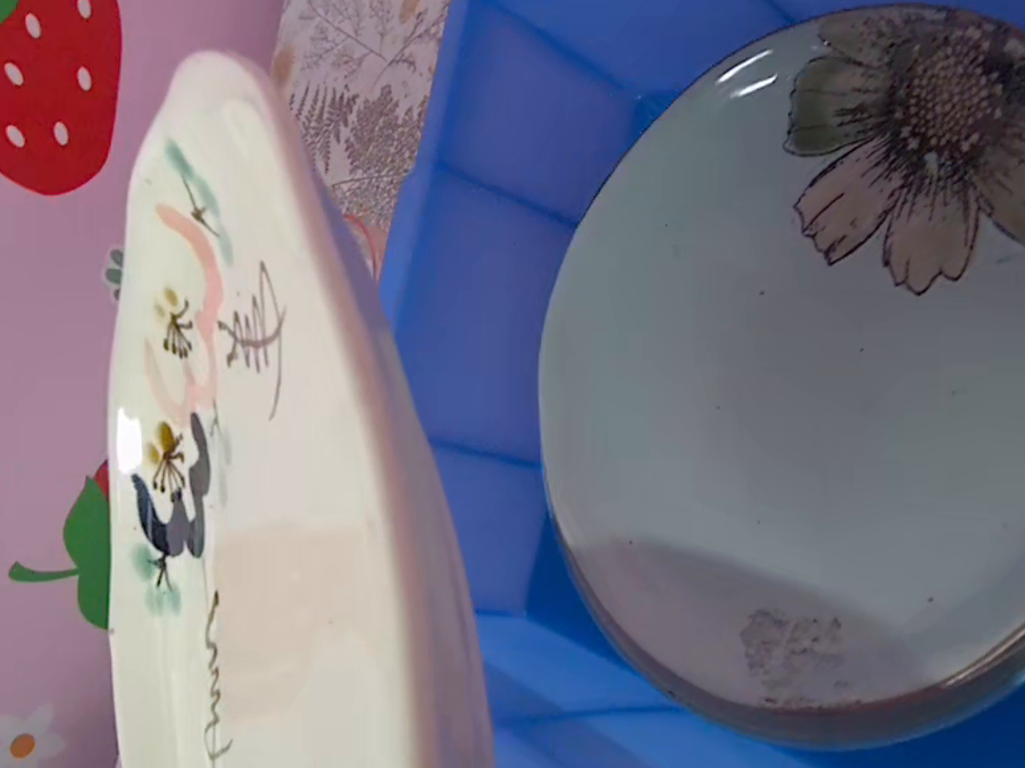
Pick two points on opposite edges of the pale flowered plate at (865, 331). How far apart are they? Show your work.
True span ≈ 19.5 cm
Edges: (862, 11), (862, 743)
Span in pixels = 743 - 11 = 732 px
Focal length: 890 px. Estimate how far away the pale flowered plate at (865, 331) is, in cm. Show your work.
Distance from the camera = focal length · true span / span in pixels = 890 · 19.5 / 732 = 23.7 cm
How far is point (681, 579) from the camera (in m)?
0.285
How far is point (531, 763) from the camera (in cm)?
23.5
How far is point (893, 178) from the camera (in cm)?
26.1
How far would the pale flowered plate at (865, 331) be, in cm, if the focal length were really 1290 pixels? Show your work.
Distance from the camera = focal length · true span / span in pixels = 1290 · 19.5 / 732 = 34.4 cm
